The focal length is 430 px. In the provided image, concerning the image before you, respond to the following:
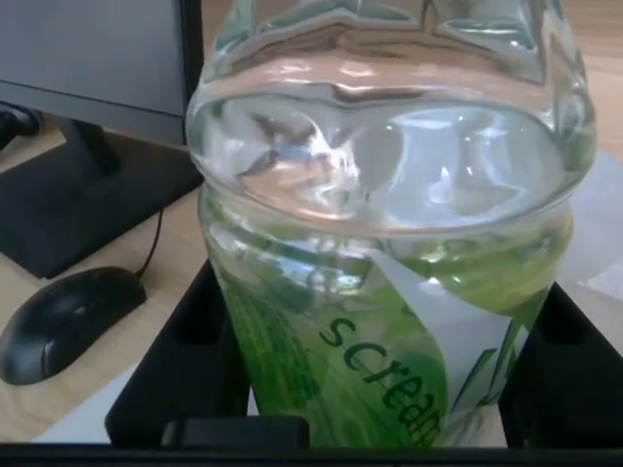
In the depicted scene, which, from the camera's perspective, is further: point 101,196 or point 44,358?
point 101,196

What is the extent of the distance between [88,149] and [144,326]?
206mm

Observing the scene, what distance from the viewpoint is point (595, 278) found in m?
0.229

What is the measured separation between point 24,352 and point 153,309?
0.205ft

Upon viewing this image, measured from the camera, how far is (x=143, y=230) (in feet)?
1.029

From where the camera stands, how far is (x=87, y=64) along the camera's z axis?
24.0 centimetres

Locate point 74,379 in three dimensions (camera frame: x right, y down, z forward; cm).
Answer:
(-11.8, 7.3, 21.7)

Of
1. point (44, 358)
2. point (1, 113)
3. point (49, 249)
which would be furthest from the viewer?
point (1, 113)

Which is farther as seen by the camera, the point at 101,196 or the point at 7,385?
the point at 101,196

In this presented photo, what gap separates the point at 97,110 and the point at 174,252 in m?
0.097

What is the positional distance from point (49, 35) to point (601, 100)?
35.6 centimetres

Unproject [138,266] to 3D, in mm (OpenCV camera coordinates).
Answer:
(-112, 22, 282)

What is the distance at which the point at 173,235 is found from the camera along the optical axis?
11.97 inches

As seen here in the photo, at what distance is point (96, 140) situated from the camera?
0.382 metres

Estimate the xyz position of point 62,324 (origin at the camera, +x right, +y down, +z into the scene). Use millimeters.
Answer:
(-127, 47, 225)

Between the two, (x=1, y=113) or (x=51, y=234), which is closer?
(x=51, y=234)

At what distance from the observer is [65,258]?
29.0 cm

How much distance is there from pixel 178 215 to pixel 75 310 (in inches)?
4.27

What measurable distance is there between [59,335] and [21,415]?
38mm

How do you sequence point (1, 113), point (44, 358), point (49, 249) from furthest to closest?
point (1, 113)
point (49, 249)
point (44, 358)

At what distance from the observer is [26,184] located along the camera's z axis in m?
0.380

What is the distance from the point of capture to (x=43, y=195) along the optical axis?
359 millimetres

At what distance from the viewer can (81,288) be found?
0.242 meters
